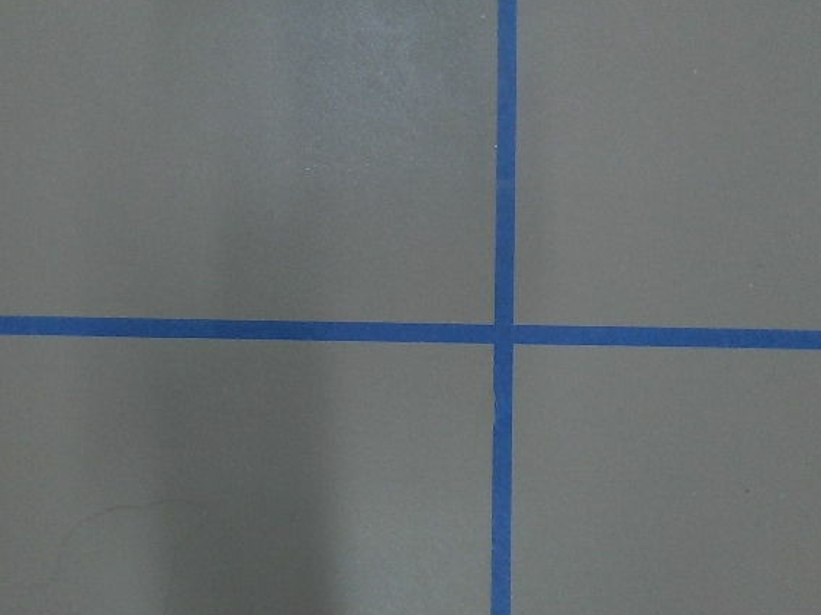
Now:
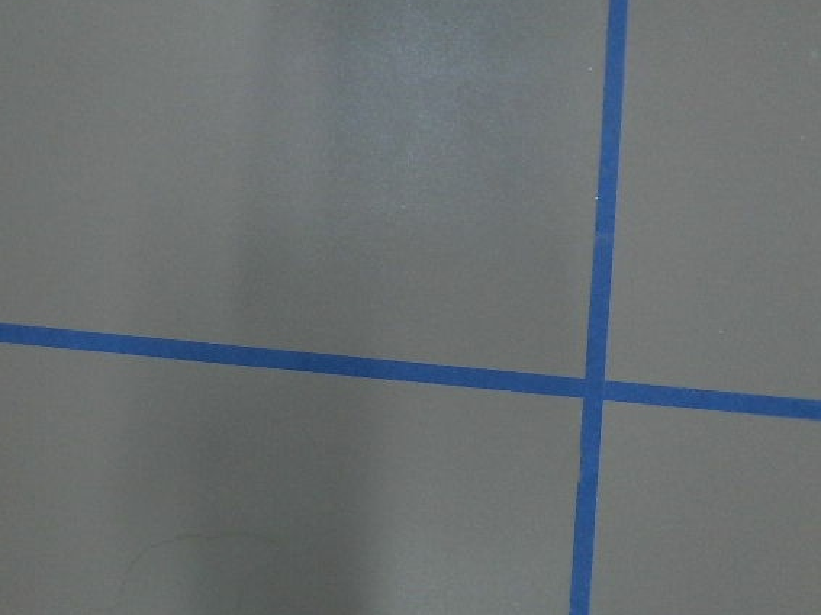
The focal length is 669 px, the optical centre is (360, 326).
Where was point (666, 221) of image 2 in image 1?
[565, 164]
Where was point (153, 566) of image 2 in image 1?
[88, 538]
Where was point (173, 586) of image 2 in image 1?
[109, 556]
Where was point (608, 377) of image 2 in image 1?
[516, 322]
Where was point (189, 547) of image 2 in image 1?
[122, 517]
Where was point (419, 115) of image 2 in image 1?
[317, 75]
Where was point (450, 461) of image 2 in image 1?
[369, 415]
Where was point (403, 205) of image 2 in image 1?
[307, 166]
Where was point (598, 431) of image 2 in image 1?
[510, 374]
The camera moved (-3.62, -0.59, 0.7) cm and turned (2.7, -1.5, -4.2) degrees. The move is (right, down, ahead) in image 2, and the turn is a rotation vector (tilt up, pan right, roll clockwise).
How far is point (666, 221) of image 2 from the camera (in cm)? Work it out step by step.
In image 1: (565, 164)
Lens distortion: small
Corrected for the turn = (565, 164) rotated by (-2.7, 1.5, 4.2) degrees = (592, 212)
Parallax in x = 592 - 666 = -74 px
Pixels from centre = 592 - 360 = 232 px
Depth = (focal length * move right - pixels from centre * move ahead) / parallax = (669 * (-3.62) - 232 * 0.7) / (-74) = (-2421.78 - 162.4) / (-74) = -2584.18 / (-74) = 34.9 cm
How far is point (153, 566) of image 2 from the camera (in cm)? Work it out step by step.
In image 1: (88, 538)
Lens distortion: small
Corrected for the turn = (88, 538) rotated by (-2.7, 1.5, 4.2) degrees = (88, 551)
Parallax in x = 88 - 153 = -65 px
Pixels from centre = 88 - 360 = -272 px
Depth = (focal length * move right - pixels from centre * move ahead) / parallax = (669 * (-3.62) - (-272) * 0.7) / (-65) = (-2421.78 - (-190.4)) / (-65) = -2231.38 / (-65) = 34.3 cm
